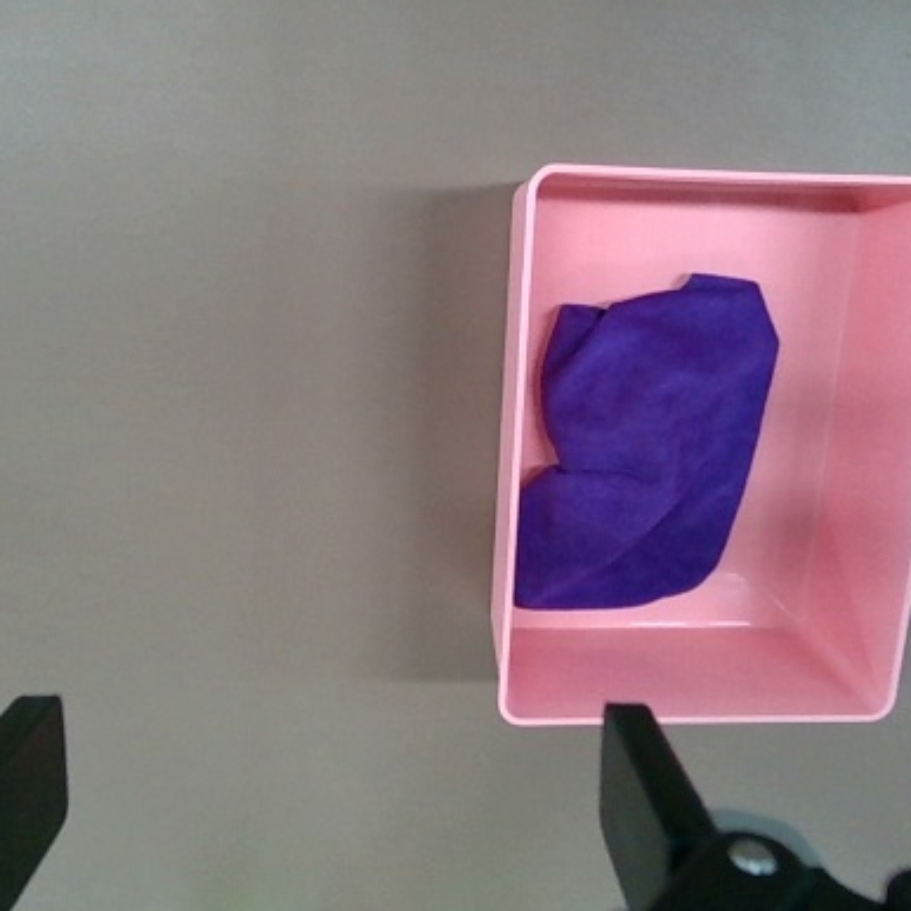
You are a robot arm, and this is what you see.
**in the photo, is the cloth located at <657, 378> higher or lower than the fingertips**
Higher.

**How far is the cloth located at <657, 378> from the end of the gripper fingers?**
About 44.0 cm.

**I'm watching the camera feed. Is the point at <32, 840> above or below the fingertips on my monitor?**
Below.

